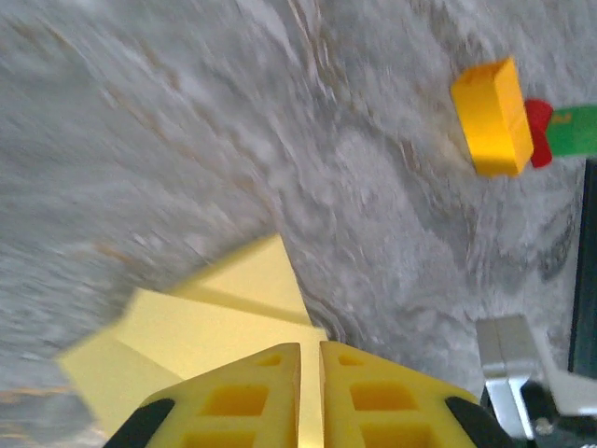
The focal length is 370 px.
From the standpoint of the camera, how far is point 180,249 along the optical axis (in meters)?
0.15

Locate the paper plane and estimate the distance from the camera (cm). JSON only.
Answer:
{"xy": [215, 322], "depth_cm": 15.0}

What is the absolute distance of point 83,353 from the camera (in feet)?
0.42

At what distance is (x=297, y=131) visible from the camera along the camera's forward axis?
0.590 ft

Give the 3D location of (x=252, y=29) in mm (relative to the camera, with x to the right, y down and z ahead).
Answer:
(-22, -86, 160)

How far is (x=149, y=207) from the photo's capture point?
140 millimetres

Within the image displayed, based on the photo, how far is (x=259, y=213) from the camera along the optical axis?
0.17 metres

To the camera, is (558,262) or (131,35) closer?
(131,35)

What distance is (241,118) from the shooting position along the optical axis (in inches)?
6.32

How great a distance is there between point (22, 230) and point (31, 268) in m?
0.01

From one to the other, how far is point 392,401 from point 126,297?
107 mm

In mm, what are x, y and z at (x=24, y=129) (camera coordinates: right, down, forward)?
(-88, -30, 114)

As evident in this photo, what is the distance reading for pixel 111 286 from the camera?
0.439 feet

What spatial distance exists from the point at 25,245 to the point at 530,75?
0.40 m

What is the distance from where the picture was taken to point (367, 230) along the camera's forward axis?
21.7 centimetres

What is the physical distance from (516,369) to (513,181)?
23.5cm

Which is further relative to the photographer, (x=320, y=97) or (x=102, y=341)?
(x=320, y=97)

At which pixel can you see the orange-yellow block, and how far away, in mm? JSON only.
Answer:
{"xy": [493, 116], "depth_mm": 251}

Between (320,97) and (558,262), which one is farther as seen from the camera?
(558,262)
